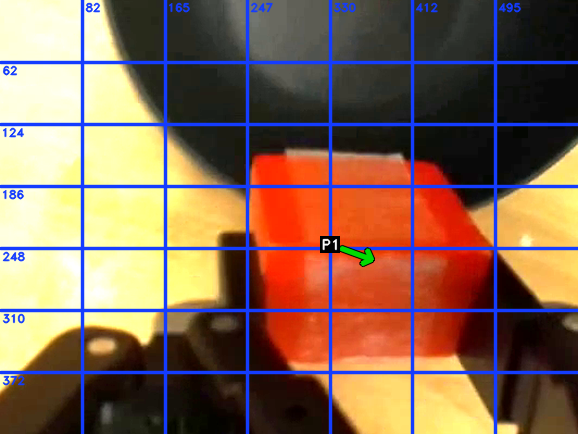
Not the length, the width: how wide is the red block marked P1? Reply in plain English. It's about 4.4 centimeters across.
